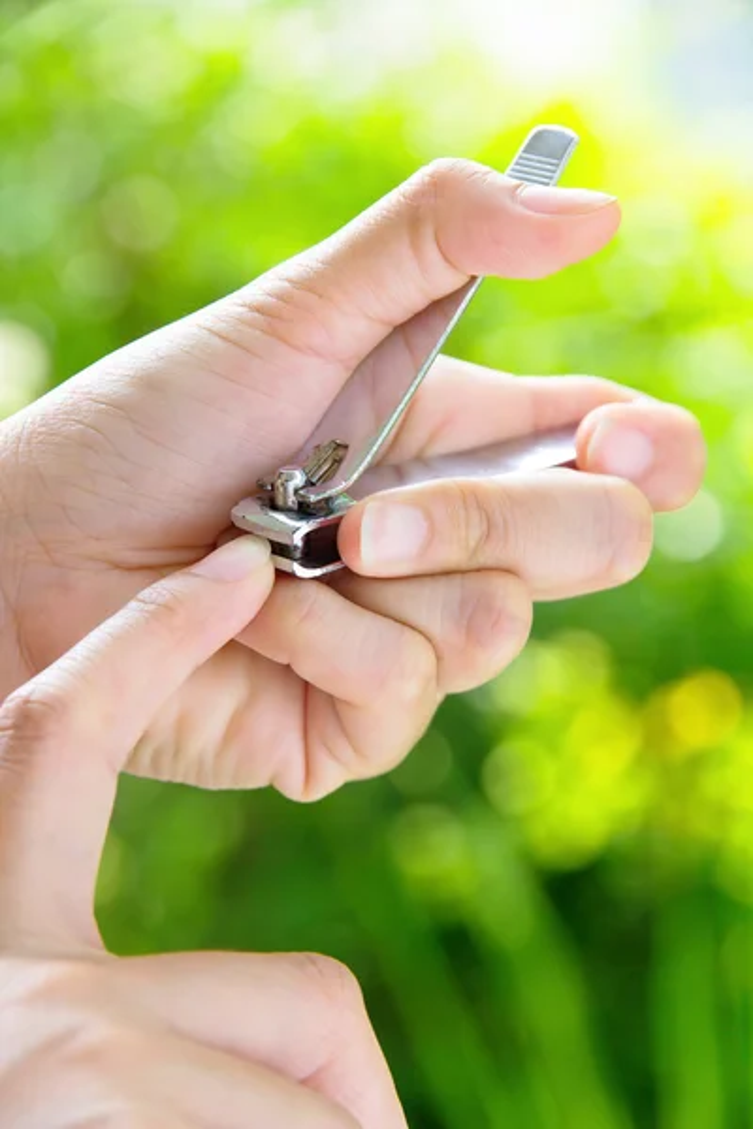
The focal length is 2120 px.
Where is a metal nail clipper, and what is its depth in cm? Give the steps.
Pixel: (379, 416)
Edge pixels: (277, 567), (575, 134)
Size in pixels = sqrt((575 - 277)^2 + (567 - 134)^2) = 526 px
Actual size: about 8.2 cm
Distance = focal length * actual size / size in pixels = 2120 * 8.2 / 526 = 33.0 cm
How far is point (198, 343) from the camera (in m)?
0.340
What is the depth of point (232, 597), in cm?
29.0
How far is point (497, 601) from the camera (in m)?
0.323
